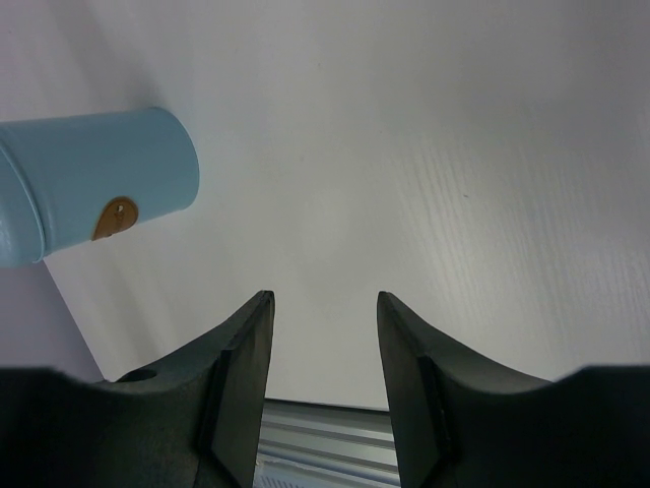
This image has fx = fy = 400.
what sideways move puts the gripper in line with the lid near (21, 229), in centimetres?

21.1 cm to the left, approximately.

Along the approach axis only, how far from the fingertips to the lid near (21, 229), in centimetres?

10.5 cm more.

